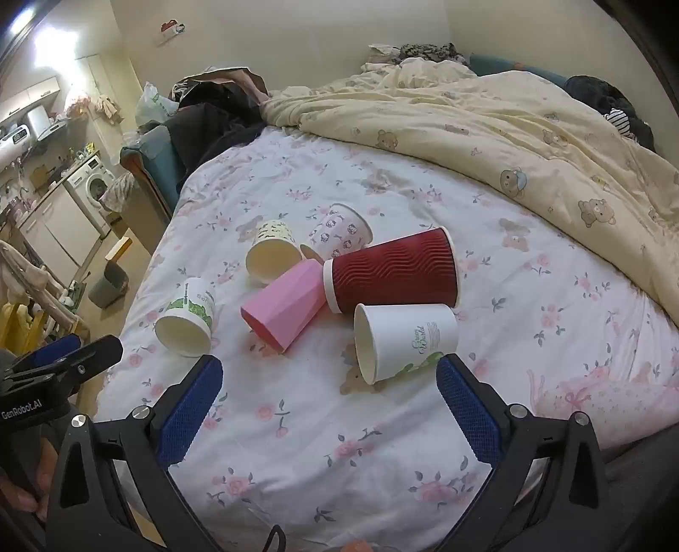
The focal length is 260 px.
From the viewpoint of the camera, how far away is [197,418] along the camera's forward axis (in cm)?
7.8

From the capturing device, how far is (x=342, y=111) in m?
0.577

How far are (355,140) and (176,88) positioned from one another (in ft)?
3.889

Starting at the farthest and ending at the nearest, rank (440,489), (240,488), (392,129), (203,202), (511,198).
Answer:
(203,202) → (392,129) → (511,198) → (240,488) → (440,489)

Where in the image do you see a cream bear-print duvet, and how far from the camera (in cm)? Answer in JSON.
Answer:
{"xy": [488, 136], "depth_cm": 38.7}

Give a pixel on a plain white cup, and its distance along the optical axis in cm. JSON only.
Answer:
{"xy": [403, 340], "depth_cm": 19.3}

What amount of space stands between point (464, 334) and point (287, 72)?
1590mm

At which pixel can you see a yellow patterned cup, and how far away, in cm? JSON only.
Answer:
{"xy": [272, 255], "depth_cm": 31.5}

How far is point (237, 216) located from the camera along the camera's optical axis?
0.473 m

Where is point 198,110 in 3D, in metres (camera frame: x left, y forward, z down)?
(0.487, 0.733, -0.644)

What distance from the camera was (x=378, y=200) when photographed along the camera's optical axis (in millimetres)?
427

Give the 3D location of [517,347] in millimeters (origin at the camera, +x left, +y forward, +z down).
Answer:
(-187, 204, 65)

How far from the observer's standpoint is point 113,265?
3.817ft

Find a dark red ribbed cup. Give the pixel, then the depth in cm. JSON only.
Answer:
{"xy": [393, 272], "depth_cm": 23.7}

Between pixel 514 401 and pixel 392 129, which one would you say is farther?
pixel 392 129

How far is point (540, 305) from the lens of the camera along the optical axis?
0.222 meters

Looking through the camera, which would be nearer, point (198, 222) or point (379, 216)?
point (379, 216)

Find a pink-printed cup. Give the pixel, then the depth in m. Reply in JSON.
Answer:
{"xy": [340, 232], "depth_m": 0.304}

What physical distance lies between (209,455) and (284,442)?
8.0cm

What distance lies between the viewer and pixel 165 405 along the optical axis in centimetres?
6.7

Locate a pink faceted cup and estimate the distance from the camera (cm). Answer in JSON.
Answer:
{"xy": [287, 308], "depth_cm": 25.1}

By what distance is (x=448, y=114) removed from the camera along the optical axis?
18.37 inches

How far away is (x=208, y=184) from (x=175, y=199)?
0.356 ft
